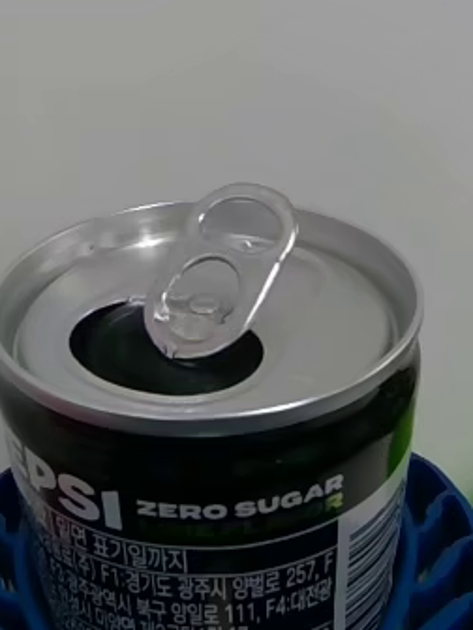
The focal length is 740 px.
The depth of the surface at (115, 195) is 8 in.
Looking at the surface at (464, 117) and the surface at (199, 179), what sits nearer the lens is the surface at (199, 179).
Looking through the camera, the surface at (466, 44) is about 9 in away.
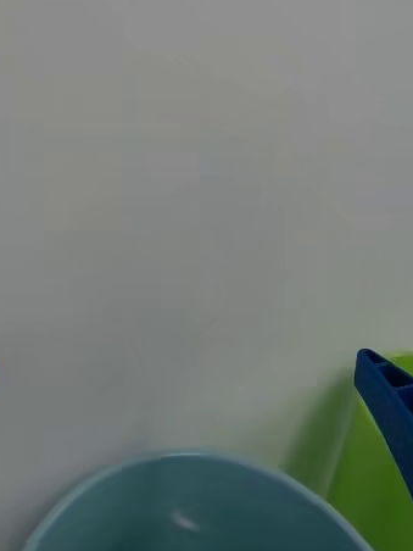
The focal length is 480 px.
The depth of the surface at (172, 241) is 9 in.
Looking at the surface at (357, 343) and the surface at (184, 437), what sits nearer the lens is the surface at (184, 437).
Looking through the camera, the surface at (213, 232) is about 9 in away.
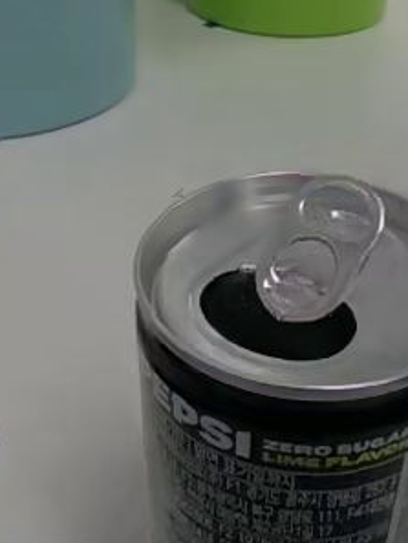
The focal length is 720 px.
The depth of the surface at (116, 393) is 9 in.
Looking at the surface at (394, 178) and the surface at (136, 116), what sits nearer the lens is the surface at (394, 178).
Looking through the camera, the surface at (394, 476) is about 4 in away.
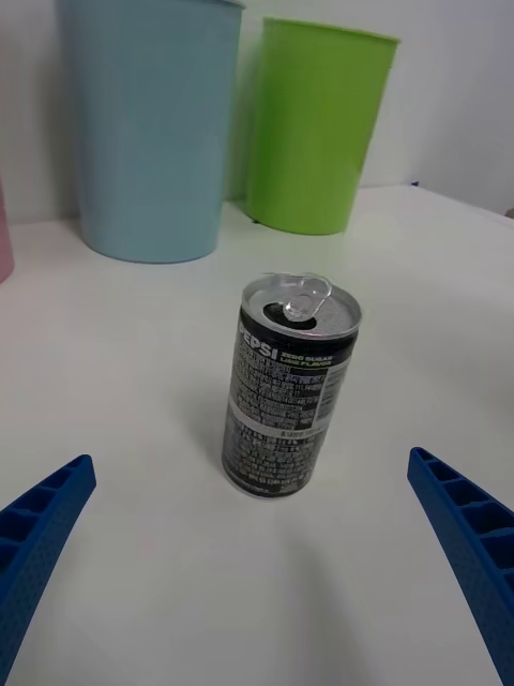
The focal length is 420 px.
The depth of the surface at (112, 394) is 11 in.
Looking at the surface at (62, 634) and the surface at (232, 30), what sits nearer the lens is the surface at (62, 634).
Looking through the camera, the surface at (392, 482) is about 9 in away.
